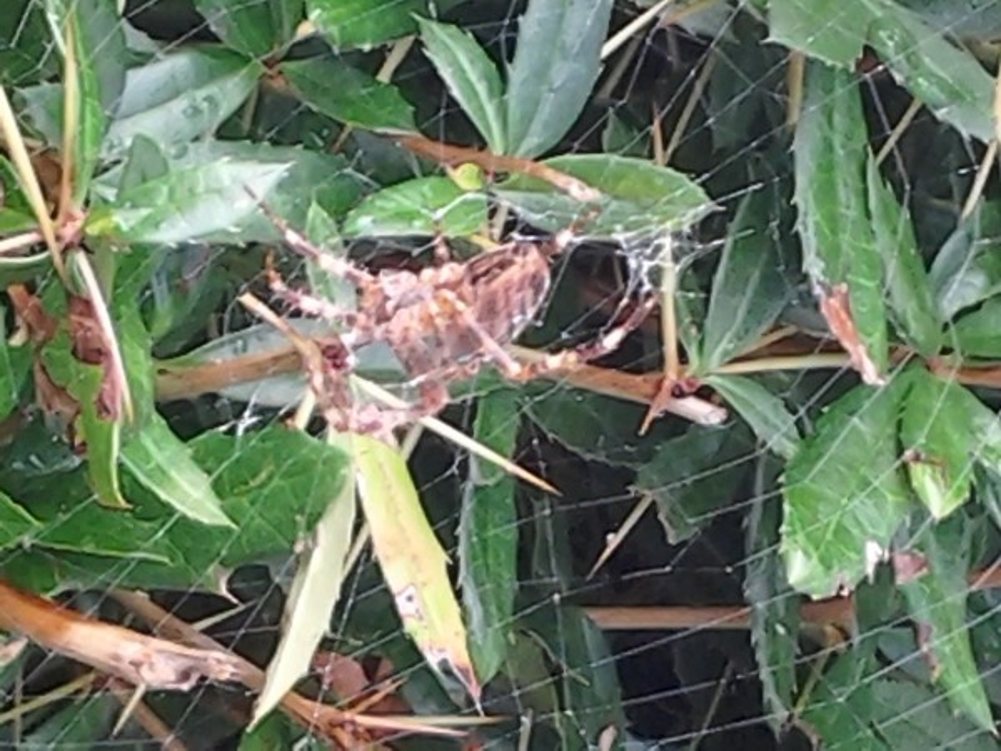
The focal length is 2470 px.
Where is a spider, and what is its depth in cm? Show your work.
Position in the image: (436, 322)
Endpoints: (306, 359), (653, 299)
Span in pixels = √((653 − 306)² + (359 − 299)²) = 352 px
Actual span ≈ 3.7 cm
Distance from the camera = focal length × actual span / span in pixels = 2470 × 3.7 / 352 = 26.0 cm
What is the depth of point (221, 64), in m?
0.259
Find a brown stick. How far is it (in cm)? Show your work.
Position in the image: (499, 164)
Endpoints: (396, 137), (599, 192)
Span in pixels = √((599 − 396)² + (192 − 137)²) = 210 px
Actual span ≈ 2.2 cm
Distance from the camera = focal length × actual span / span in pixels = 2470 × 2.2 / 210 = 25.9 cm
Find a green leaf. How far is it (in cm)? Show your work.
Position in the image: (840, 211)
Endpoints: (816, 64), (870, 381)
Span in pixels = √((870 − 816)² + (381 − 64)²) = 322 px
Actual span ≈ 3.5 cm
Distance from the camera = focal length × actual span / span in pixels = 2470 × 3.5 / 322 = 26.8 cm
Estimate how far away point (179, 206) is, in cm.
23.6
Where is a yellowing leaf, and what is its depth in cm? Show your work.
Position in the image: (311, 599)
Endpoints: (254, 725), (352, 483)
Span in pixels = √((352 − 254)² + (725 − 483)²) = 261 px
Actual span ≈ 2.8 cm
Distance from the camera = focal length × actual span / span in pixels = 2470 × 2.8 / 261 = 26.5 cm
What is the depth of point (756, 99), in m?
0.287
